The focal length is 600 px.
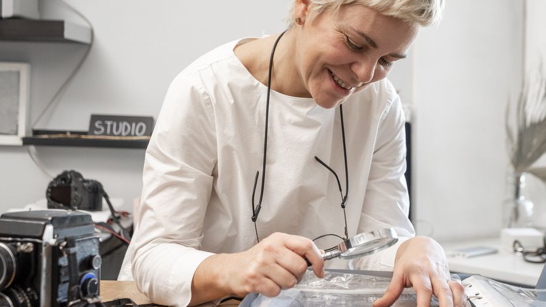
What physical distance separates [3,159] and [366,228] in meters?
1.80

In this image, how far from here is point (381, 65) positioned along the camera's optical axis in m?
1.00

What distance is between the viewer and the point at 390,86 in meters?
1.27

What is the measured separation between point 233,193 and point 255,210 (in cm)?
5

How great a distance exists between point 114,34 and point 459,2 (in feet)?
4.54

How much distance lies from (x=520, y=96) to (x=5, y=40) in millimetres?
1968

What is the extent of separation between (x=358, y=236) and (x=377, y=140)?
50 cm

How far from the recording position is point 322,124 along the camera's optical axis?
1.16 meters

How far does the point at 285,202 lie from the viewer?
1.15 m

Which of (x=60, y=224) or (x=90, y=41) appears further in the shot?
(x=90, y=41)

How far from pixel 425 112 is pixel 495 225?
59 cm

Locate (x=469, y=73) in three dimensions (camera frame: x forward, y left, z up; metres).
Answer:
(2.35, -0.77, 0.31)

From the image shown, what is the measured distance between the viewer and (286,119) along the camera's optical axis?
1143 mm

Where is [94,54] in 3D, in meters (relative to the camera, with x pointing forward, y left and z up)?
(2.47, 0.73, 0.40)

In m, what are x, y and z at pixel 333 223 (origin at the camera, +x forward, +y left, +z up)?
(1.21, -0.12, -0.14)

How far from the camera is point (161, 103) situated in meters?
2.45

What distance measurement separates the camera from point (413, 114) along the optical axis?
228cm

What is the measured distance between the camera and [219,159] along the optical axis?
1.10 meters

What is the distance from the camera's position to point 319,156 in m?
1.19

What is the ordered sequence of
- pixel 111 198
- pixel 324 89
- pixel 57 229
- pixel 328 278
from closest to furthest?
pixel 57 229
pixel 328 278
pixel 324 89
pixel 111 198

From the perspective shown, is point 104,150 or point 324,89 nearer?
point 324,89

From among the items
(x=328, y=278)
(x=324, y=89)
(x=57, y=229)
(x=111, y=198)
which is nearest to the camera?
(x=57, y=229)

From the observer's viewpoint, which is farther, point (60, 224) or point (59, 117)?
point (59, 117)
